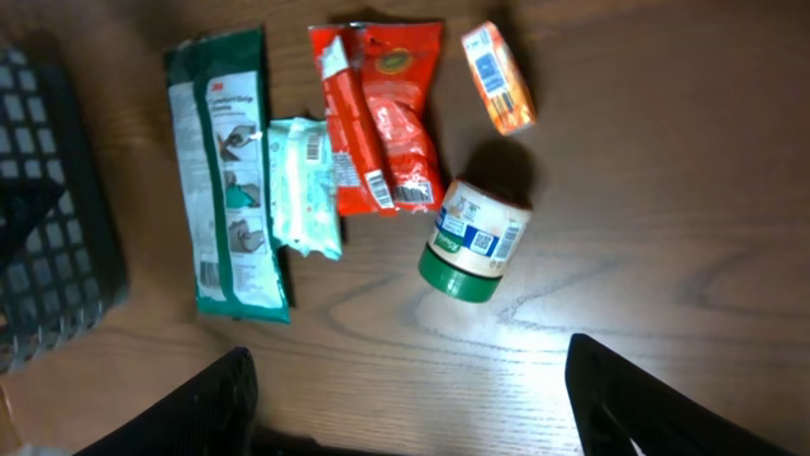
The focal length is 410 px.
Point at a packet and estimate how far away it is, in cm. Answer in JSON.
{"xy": [215, 82], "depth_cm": 40.9}
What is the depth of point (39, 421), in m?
0.70
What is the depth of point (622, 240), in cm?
32.1
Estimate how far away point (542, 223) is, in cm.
34.0
